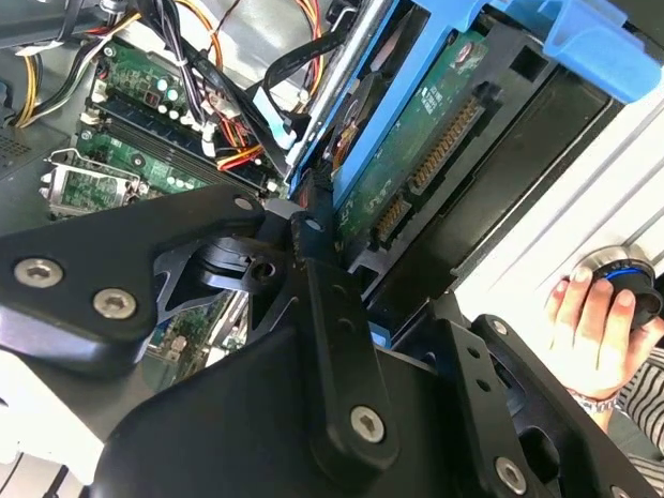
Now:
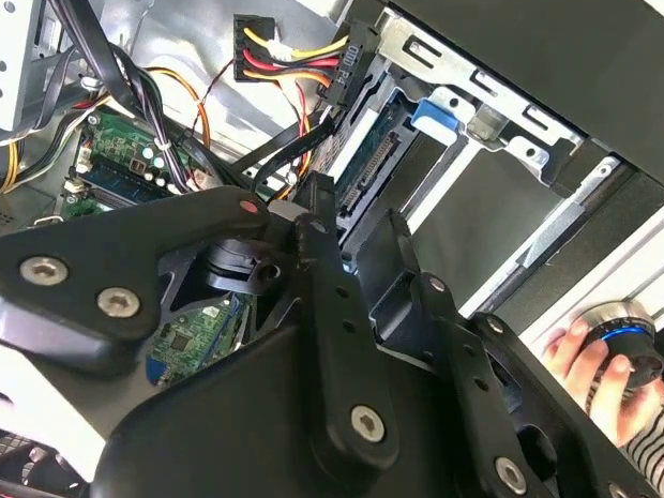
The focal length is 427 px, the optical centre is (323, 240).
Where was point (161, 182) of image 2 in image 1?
[174, 115]
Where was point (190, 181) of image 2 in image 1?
[205, 103]
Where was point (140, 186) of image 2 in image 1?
[154, 119]
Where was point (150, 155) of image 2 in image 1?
[164, 87]
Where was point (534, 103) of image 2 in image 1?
out of view
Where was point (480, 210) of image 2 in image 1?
hidden
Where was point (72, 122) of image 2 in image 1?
[88, 53]
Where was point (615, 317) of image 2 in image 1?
[615, 259]
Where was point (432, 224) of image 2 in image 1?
hidden
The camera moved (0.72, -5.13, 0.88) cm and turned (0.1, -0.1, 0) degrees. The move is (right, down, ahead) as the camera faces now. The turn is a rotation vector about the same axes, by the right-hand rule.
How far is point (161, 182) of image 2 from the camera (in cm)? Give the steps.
Match in image 1: (174, 115)
Lens distortion: small
Without the rotation = (174, 115) rotated by (-0.1, 0.1, 0) degrees = (175, 116)
Disparity in y = 116 − 182 = -66 px
Pixels from centre = 116 − 240 = -124 px
Depth = (focal length × move down − pixels from centre × move ahead) ÷ disparity = (427 × (-5.13) − (-124) × 0.88) ÷ (-66) = (-2190.51 − (-109.12)) ÷ (-66) = -2081.39 ÷ (-66) = 31.5 cm
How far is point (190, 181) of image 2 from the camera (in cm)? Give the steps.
Match in image 1: (205, 103)
Lens distortion: small
Without the rotation = (205, 103) rotated by (-0.1, 0.1, 0) degrees = (206, 104)
Disparity in y = 104 − 181 = -77 px
Pixels from centre = 104 − 240 = -136 px
Depth = (focal length × move down − pixels from centre × move ahead) ÷ disparity = (427 × (-5.13) − (-136) × 0.88) ÷ (-77) = (-2190.51 − (-119.68)) ÷ (-77) = -2070.83 ÷ (-77) = 26.9 cm
